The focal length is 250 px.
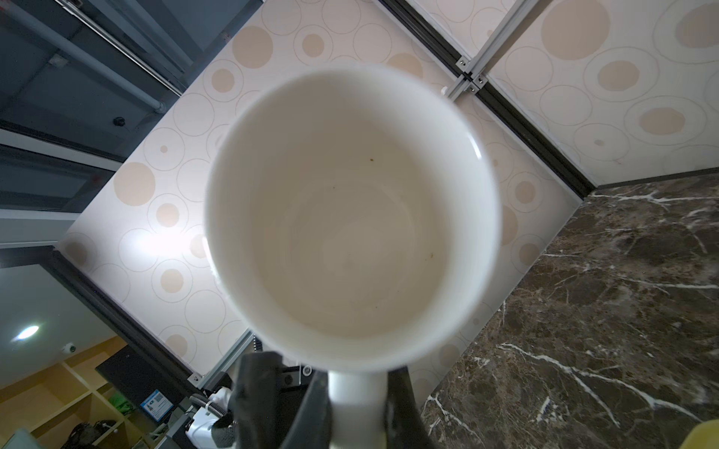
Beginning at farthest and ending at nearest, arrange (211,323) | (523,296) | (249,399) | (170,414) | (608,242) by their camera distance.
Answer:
(170,414)
(211,323)
(523,296)
(608,242)
(249,399)

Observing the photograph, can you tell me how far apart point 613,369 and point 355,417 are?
1.552 feet

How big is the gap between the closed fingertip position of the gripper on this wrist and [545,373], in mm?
489

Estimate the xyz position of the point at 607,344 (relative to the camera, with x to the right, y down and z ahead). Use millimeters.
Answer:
(373, 172, 375)

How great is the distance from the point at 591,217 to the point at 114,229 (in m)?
1.153

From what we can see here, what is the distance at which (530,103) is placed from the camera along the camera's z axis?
62.0cm

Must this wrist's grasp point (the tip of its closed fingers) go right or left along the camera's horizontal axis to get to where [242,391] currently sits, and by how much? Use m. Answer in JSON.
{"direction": "left", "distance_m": 0.034}

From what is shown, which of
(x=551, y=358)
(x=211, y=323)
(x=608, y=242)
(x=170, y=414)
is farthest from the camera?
(x=170, y=414)

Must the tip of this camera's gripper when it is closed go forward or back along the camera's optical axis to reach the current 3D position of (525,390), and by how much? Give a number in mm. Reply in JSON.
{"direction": "forward", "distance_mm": 333}

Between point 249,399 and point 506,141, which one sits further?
point 506,141

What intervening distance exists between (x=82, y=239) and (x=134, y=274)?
6.00 inches

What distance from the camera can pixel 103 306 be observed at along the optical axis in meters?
0.609

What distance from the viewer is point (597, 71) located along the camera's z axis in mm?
469

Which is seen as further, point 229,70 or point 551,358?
point 229,70

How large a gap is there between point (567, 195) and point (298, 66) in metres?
0.801

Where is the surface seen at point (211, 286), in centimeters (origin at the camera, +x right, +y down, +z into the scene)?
(-38.0, 15.6, 64.8)

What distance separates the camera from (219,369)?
24.59 inches

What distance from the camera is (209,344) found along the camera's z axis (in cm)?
64.6

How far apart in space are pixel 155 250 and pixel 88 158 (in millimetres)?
1746

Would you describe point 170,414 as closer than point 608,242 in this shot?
No

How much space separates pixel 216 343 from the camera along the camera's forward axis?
0.647 m

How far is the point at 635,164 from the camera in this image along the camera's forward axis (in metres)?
0.542

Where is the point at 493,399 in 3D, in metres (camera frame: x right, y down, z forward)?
(0.036, 0.045, 0.068)

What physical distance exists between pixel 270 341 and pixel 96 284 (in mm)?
872

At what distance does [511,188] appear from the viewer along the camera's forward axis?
685 mm

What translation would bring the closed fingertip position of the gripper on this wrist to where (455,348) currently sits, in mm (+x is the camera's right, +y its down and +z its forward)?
(255, 264, 570)

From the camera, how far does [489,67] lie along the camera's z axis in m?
0.615
